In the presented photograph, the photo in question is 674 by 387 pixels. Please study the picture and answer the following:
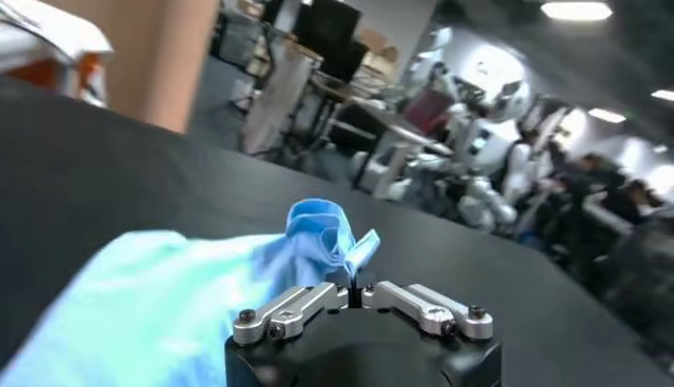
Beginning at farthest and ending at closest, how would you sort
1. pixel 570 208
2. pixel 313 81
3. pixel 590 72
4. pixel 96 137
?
pixel 590 72 → pixel 570 208 → pixel 313 81 → pixel 96 137

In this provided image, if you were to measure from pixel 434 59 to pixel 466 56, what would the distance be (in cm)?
378.8

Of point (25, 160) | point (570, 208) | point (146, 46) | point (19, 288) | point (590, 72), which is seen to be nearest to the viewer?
point (19, 288)

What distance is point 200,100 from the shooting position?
11.055ft

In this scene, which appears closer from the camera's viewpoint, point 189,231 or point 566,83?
point 189,231

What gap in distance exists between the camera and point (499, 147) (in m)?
1.914

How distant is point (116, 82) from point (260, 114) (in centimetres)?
124.6

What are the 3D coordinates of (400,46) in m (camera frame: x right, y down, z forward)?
(1.159, -2.710, 6.303)

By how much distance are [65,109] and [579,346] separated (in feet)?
2.593

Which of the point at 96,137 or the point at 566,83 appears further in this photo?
the point at 566,83

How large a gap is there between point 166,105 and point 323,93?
99.8cm

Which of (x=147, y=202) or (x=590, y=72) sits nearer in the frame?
(x=147, y=202)

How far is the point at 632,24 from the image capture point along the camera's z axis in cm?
457.5

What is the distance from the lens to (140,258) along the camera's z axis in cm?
27.1

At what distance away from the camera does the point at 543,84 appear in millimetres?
5357

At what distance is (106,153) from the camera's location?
0.406 metres

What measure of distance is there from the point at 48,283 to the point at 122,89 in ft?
5.612

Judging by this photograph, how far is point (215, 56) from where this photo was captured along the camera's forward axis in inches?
212.79

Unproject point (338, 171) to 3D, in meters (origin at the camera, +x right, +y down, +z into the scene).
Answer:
(0.011, -0.218, 3.325)

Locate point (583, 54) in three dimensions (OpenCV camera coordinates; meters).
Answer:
(3.602, -2.053, 4.989)

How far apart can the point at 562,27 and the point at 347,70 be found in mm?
4098

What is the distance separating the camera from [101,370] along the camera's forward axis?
0.635 feet

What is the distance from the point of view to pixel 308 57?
88.03 inches
